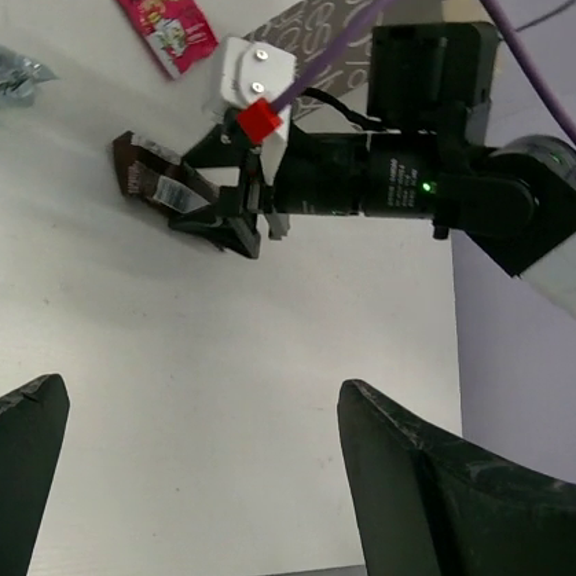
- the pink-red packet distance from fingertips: 44 cm
